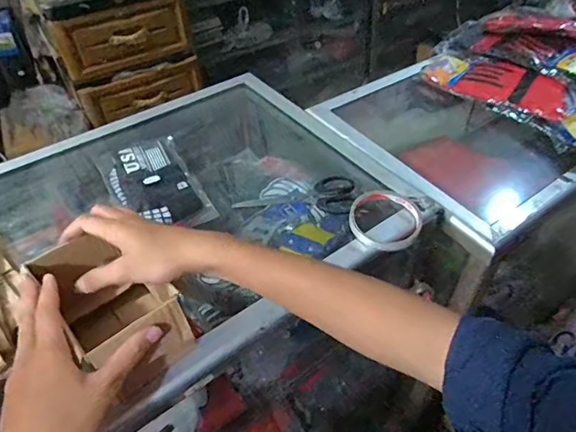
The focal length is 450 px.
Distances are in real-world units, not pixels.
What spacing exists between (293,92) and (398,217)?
165.2 cm

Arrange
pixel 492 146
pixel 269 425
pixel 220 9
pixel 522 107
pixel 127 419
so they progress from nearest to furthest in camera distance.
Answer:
pixel 127 419
pixel 522 107
pixel 492 146
pixel 269 425
pixel 220 9

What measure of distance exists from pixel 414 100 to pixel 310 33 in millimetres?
1369

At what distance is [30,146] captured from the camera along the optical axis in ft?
5.233

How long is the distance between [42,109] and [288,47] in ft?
3.338

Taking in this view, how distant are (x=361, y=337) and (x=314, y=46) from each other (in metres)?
1.957

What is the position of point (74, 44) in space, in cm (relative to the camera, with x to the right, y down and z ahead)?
(-64.8, -52.4, 143.1)

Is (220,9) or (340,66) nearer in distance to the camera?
(220,9)

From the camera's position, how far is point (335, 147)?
2.123ft

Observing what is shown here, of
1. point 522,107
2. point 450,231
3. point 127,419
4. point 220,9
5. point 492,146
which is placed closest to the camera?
point 127,419

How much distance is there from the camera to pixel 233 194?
0.679 metres

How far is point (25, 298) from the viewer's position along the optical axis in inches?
15.31

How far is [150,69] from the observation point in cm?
161.3

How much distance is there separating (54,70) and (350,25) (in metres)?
1.279

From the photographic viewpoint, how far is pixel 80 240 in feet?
1.442

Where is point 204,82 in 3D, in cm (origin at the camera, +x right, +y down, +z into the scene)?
(-31.7, -51.2, 176.1)

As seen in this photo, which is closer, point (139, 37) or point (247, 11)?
point (139, 37)

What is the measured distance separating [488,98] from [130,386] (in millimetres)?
650

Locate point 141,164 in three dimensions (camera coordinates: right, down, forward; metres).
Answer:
(-0.190, -0.068, 0.605)

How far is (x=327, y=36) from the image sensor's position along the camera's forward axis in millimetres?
2133

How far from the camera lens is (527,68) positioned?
2.271 feet

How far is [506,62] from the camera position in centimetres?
71.1
